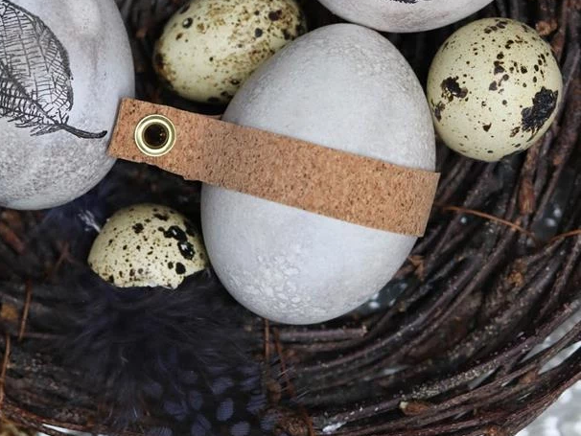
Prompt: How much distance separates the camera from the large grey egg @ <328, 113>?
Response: The large grey egg @ <328, 113> appears at a camera distance of 0.280 m.

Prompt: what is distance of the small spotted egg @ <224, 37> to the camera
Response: Relative to the camera, the small spotted egg @ <224, 37> sits at a depth of 0.302 m.

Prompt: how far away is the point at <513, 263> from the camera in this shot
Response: Looking through the camera, the point at <513, 263> is about 0.310 m away.

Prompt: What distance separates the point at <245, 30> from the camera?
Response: The distance from the camera to the point at <245, 30> is 0.302 m.

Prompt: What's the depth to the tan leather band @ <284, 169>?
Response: The camera sees the tan leather band @ <284, 169> at a depth of 0.279 m.

